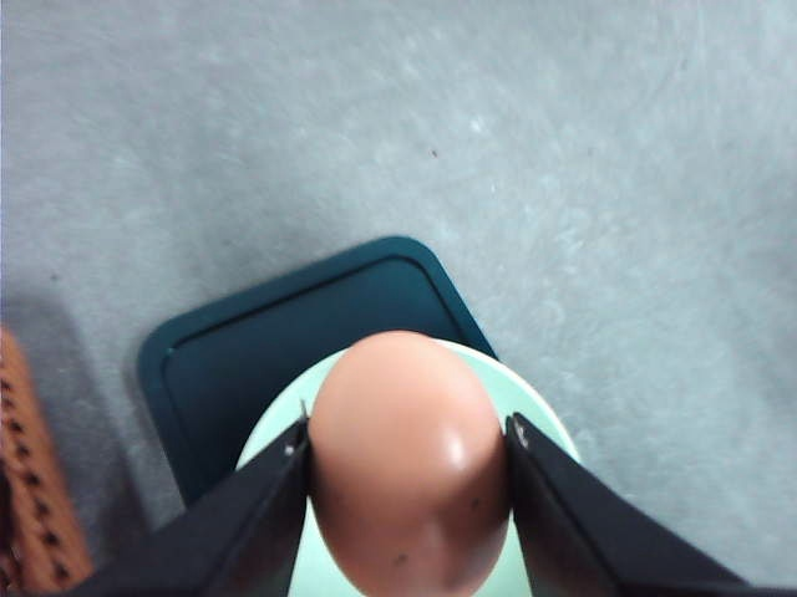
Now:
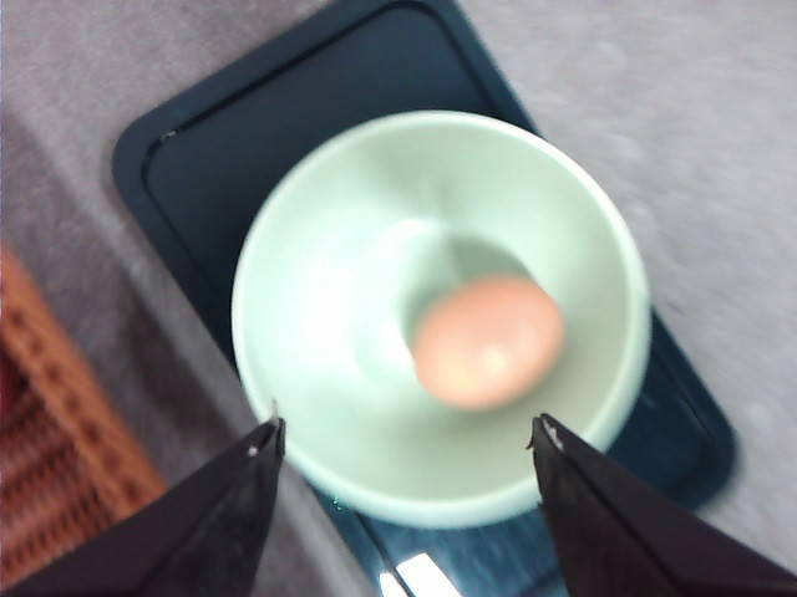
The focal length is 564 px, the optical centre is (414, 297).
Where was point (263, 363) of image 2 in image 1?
hidden
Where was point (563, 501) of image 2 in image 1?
on the gripper
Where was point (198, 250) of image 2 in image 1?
[196, 436]
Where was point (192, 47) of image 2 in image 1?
[227, 270]
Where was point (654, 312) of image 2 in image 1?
hidden
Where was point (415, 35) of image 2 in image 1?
[406, 280]
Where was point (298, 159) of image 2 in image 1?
[299, 365]
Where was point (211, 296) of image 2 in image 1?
[198, 481]
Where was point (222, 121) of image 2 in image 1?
[240, 328]
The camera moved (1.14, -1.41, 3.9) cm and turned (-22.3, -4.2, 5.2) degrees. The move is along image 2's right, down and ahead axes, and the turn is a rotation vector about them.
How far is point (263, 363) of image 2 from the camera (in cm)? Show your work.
Match in image 1: hidden, so can't triangulate
Depth by eye ~ 19.5 cm
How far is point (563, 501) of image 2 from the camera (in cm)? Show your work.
Match in image 1: it moves with the camera, so can't triangulate
Depth by eye ~ 10.7 cm
